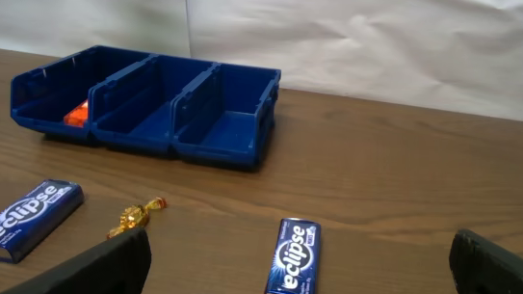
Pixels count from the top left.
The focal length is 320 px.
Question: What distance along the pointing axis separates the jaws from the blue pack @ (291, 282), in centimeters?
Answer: 8.4 centimeters

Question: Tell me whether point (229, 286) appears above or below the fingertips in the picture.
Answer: below

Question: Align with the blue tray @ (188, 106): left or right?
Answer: left

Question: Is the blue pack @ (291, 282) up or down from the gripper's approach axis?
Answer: down

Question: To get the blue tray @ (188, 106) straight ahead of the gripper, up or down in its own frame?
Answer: down

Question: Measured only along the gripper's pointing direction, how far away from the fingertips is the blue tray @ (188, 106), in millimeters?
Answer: 279 millimeters

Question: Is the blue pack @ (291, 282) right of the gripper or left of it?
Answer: left

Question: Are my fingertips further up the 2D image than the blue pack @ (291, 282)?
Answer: yes

